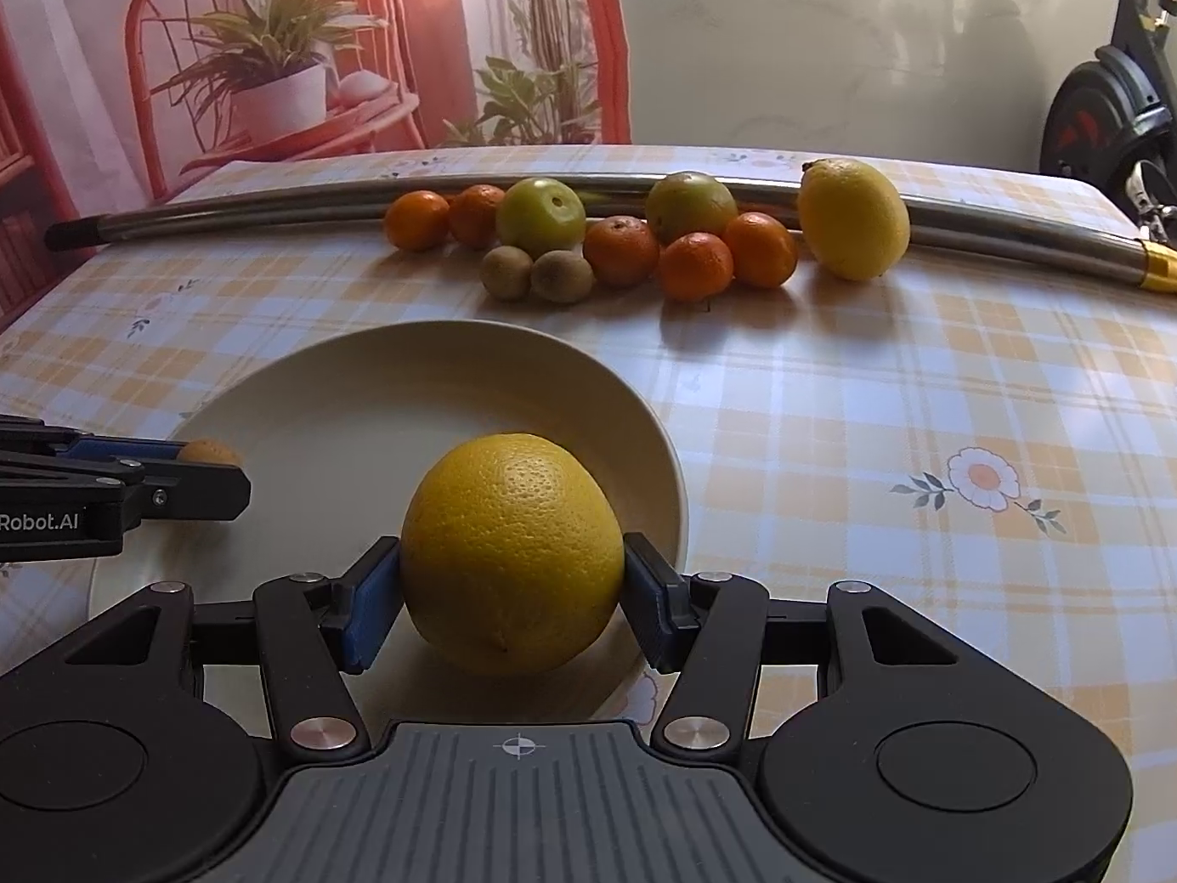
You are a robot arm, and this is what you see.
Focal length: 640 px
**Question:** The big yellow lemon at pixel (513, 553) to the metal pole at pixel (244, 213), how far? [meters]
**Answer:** Just about 0.433m.

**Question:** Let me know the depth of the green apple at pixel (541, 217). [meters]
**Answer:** Its depth is about 0.311m.

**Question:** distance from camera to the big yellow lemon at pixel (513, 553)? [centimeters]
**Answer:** Looks like 11.2cm.

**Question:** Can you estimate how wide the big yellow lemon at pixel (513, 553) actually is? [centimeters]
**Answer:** It's about 4.4cm across.

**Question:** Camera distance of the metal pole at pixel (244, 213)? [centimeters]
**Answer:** It's about 45.0cm away.

